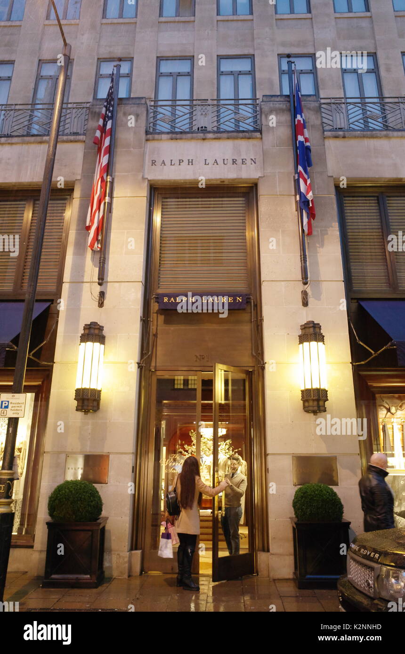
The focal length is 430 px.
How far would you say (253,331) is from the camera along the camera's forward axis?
8.88 metres

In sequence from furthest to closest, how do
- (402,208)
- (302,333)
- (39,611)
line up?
(402,208) > (302,333) > (39,611)

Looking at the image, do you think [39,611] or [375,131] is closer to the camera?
[39,611]

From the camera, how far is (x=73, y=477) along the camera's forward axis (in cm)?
786

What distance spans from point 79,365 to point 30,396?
1.71 m

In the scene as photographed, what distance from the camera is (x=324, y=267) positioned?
894cm

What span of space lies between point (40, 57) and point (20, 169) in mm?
5401

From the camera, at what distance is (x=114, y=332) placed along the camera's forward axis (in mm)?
8609

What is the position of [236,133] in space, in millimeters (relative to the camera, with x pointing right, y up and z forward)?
(798, 4530, 9938)

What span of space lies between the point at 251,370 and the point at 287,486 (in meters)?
2.30

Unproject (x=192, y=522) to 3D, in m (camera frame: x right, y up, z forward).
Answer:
(-0.15, -3.11, 6.74)

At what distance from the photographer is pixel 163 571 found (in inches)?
302

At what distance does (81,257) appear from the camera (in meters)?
9.17

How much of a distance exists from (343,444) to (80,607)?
5051 mm

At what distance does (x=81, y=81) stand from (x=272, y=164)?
6851 mm

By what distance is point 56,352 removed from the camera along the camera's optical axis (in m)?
8.59

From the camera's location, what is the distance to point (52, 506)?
6.92 m

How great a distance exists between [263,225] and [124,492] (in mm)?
6111

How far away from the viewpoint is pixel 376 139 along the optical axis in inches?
391

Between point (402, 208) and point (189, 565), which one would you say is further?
point (402, 208)

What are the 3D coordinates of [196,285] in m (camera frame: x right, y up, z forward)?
(-0.13, 0.90, 9.30)

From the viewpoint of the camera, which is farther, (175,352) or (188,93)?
(188,93)

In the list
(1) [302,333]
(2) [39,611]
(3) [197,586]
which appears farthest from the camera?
(1) [302,333]
